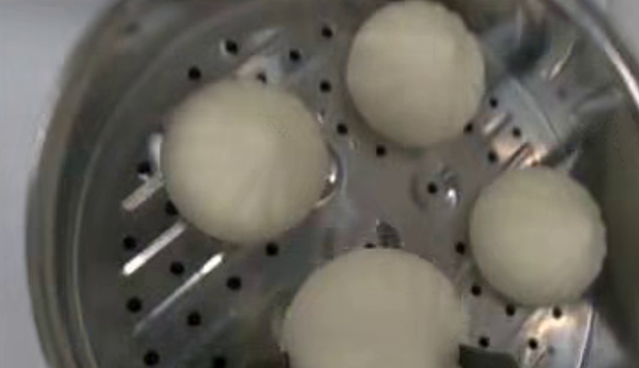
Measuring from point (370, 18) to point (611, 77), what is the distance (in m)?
0.132

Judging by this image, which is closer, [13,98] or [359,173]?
[359,173]

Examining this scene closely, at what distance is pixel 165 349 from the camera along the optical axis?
10.32 inches

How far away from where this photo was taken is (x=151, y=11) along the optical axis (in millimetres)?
248

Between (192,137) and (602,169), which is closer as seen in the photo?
(192,137)

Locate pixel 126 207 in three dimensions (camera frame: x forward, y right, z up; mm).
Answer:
(272, -87, -11)

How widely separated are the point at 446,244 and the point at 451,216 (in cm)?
1.6

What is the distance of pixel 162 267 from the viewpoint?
271 millimetres

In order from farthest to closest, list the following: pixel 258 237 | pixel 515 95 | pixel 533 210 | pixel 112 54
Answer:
pixel 515 95 → pixel 533 210 → pixel 258 237 → pixel 112 54

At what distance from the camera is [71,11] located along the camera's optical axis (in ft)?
1.463

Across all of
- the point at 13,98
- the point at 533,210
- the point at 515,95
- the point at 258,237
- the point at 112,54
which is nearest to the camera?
the point at 112,54

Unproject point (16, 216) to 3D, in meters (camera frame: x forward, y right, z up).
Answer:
(0.402, -0.201, -0.022)

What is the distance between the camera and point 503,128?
0.334 metres

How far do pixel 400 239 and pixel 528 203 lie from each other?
0.069 m

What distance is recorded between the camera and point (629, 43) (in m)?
0.296

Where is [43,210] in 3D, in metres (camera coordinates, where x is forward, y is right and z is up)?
(0.203, -0.092, -0.009)

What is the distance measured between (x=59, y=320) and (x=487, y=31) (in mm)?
254

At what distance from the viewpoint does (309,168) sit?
0.868 ft

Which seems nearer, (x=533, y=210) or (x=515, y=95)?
(x=533, y=210)

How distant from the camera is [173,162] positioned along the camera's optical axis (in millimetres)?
254

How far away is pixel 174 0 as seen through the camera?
261 mm

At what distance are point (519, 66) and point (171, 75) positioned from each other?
18.8 centimetres

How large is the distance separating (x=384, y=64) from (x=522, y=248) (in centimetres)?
11.6
